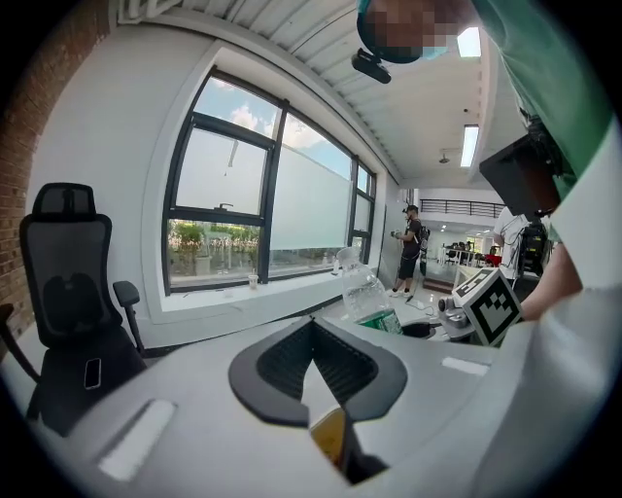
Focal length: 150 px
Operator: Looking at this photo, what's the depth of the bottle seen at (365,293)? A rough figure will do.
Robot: approx. 0.2 m
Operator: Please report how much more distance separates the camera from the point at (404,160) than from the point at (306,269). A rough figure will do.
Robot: approx. 0.6 m
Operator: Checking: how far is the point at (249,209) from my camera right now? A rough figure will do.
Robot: approx. 1.4 m
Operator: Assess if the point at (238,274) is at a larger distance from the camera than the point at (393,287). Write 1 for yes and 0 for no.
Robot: 0
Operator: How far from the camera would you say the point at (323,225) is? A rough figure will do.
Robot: approx. 2.2 m
